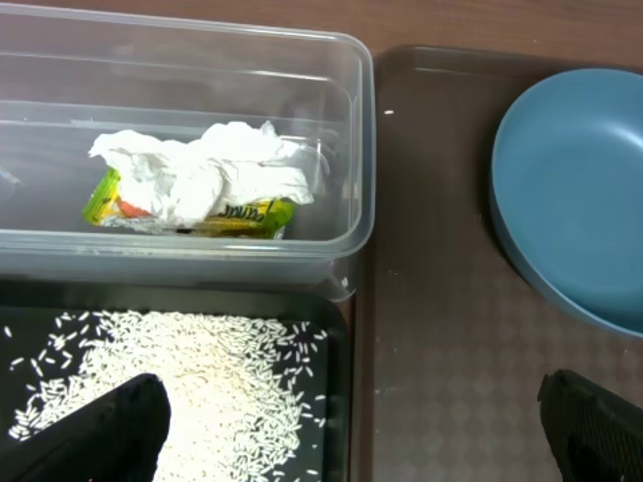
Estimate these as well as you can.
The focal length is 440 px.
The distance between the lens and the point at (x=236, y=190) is 28.0 cm.
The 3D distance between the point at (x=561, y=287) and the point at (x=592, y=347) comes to 4.6 cm.
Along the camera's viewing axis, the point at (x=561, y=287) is 29.8 cm out.
